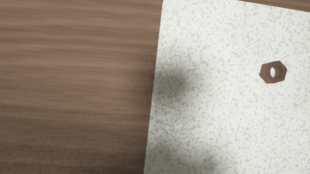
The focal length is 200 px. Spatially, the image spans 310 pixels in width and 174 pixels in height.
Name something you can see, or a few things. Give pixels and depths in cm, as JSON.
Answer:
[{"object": "nut", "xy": [278, 70], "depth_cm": 15.6}]

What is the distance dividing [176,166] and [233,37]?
0.110 meters

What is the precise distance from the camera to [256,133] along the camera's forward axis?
0.523 feet

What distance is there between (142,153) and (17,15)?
136 mm

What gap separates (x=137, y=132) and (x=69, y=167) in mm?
56

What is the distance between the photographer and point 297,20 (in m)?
0.162

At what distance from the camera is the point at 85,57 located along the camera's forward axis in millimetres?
147

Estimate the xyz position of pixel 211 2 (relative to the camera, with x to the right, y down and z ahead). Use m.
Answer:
(0.044, -0.066, 0.154)

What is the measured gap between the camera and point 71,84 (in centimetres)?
14.6

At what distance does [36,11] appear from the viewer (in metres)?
0.143

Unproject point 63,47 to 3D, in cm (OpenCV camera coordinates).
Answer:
(-6.7, -2.9, 14.5)

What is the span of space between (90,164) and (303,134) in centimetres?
17.2

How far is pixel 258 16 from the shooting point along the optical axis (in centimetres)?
15.8

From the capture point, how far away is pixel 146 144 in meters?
0.153

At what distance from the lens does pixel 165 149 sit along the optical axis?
0.497 feet
